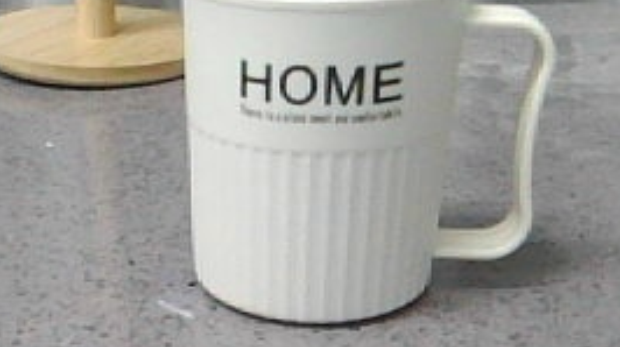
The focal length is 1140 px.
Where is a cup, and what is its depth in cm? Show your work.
Position in the image: (332, 131)
Edges: (186, 141), (538, 123)
Size in the image = √((538 - 186)² + (141 - 123)²) = 352 px
Physical size ≈ 10.4 cm
Depth = focal length · physical size / size in the image = 1140 · 10.4 / 352 = 33.7 cm
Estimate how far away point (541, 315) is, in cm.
35.2
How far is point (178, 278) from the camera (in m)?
0.377
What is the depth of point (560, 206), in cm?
43.2
